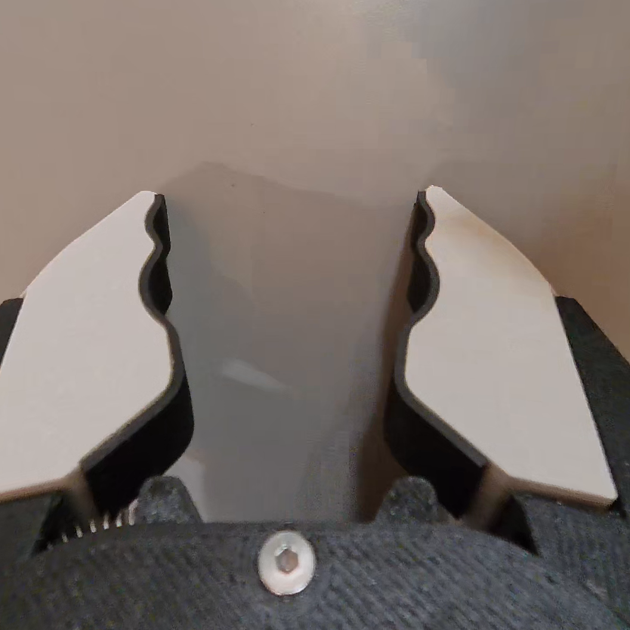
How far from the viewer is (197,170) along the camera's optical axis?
138 millimetres

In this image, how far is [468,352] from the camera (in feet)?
0.270

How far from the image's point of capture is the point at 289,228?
0.140 meters

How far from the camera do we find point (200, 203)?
0.139m

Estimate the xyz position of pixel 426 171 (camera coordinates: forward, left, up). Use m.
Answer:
(0.141, -0.033, 0.044)

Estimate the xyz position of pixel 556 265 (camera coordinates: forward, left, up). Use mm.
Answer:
(143, -70, 16)

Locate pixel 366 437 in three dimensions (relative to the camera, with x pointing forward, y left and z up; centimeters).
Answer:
(14.2, -1.4, -3.2)

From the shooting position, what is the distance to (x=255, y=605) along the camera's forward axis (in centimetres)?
5.2

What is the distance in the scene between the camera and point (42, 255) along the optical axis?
137 millimetres

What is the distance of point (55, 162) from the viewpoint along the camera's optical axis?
13.7 cm

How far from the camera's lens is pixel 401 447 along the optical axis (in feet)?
0.264

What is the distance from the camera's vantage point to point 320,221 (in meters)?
0.140

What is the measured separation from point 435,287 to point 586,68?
10.5cm
